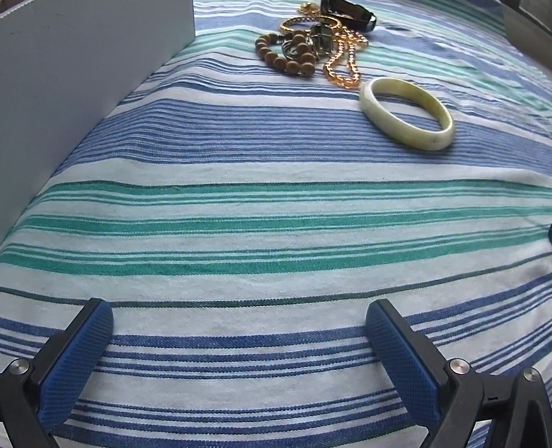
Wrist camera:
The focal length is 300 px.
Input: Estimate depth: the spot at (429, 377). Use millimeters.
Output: About 67 mm
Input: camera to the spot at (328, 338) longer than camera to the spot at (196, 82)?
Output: No
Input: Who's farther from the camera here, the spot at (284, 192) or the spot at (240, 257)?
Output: The spot at (284, 192)
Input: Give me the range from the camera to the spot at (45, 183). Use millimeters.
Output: About 135 mm
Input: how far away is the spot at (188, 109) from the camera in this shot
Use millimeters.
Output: About 175 mm
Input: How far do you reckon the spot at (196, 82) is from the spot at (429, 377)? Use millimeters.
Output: About 214 mm
